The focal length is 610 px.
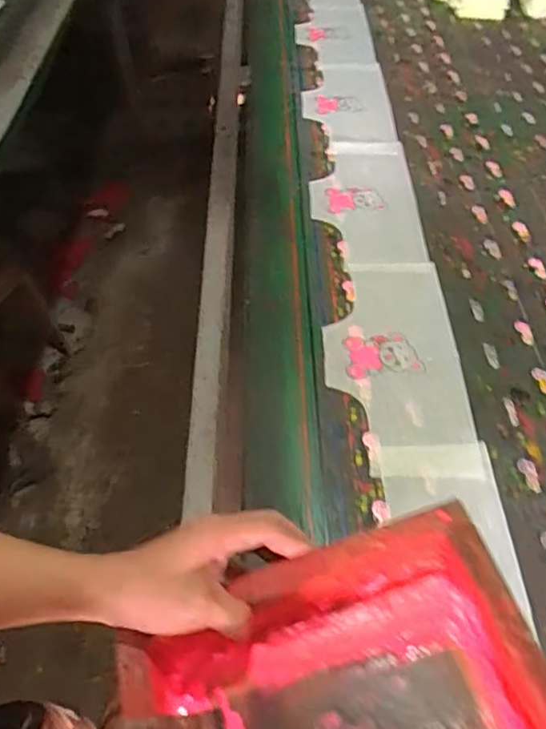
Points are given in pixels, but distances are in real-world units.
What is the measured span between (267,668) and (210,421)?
0.267 meters

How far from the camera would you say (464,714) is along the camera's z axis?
1.350 ft

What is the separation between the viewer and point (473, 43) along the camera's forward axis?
119.8cm

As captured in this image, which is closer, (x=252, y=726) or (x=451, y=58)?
(x=252, y=726)

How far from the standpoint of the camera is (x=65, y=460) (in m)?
1.684

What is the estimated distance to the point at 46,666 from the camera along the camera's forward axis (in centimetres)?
137.3

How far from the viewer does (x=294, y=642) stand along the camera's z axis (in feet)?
1.498

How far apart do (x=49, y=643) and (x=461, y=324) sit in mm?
1167

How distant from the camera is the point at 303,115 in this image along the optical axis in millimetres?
1023

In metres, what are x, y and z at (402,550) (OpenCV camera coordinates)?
(0.095, 0.136, 0.451)

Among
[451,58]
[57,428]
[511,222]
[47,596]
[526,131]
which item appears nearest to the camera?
[47,596]

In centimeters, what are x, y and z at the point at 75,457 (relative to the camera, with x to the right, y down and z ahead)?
(-52.8, 24.8, 169.2)

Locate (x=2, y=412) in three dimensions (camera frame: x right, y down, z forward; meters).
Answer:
(-0.704, 0.121, 1.645)

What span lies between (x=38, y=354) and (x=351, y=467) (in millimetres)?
1396

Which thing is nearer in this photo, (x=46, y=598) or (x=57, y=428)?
(x=46, y=598)

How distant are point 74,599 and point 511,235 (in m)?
0.698

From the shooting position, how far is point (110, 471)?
1670 millimetres

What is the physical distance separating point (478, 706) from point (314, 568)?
0.138 meters

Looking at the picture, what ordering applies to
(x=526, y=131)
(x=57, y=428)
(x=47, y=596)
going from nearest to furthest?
(x=47, y=596) → (x=526, y=131) → (x=57, y=428)

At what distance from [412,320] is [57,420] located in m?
1.300

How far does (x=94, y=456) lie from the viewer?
170.0 centimetres

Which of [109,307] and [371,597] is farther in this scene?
[109,307]

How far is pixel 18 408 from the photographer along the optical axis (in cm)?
168.6
